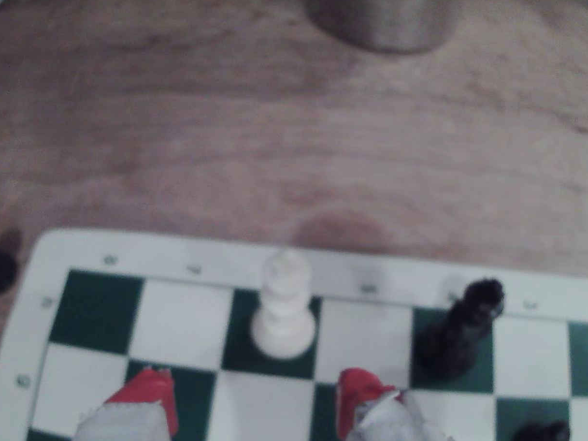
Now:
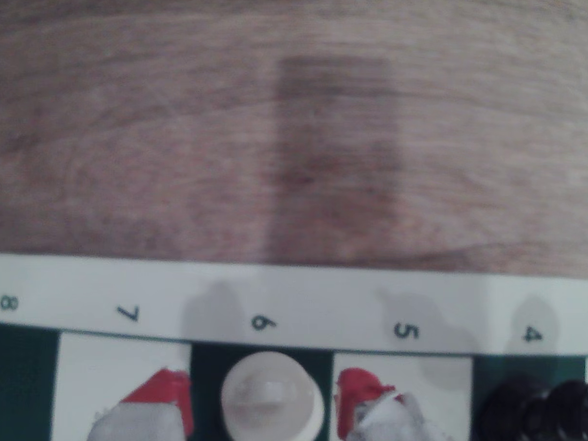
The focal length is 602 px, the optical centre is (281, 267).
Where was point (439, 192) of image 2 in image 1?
[394, 214]
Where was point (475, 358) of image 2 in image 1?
[414, 309]
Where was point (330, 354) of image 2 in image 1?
[321, 299]
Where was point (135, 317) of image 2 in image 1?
[198, 273]
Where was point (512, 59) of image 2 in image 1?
[451, 136]
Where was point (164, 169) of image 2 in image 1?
[222, 191]
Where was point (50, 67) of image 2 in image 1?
[144, 123]
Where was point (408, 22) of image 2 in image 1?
[381, 113]
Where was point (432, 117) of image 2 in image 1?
[392, 171]
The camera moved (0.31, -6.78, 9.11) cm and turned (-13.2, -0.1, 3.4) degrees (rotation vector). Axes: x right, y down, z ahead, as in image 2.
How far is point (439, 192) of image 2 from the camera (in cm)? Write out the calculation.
In image 1: (394, 214)
Lens distortion: too large to triangulate
Estimated depth ~ 16.9 cm
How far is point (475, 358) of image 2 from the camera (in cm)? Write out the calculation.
In image 1: (414, 309)
Lens distortion: too large to triangulate
Estimated depth ~ 15.4 cm
